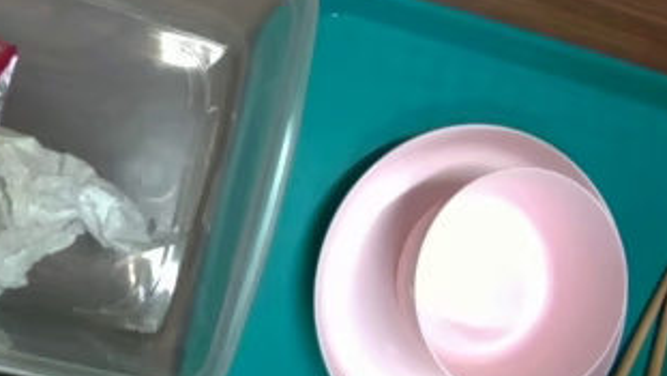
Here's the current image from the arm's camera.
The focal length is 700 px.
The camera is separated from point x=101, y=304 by 13.6 inches.
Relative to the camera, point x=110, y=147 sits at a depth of 13.9 inches.
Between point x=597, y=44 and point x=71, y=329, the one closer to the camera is point x=71, y=329.
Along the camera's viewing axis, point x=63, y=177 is 12.3 inches out.
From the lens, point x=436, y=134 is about 15.4 inches away.
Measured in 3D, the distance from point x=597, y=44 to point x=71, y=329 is 13.7 inches.
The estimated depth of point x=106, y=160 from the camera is 13.8 inches.
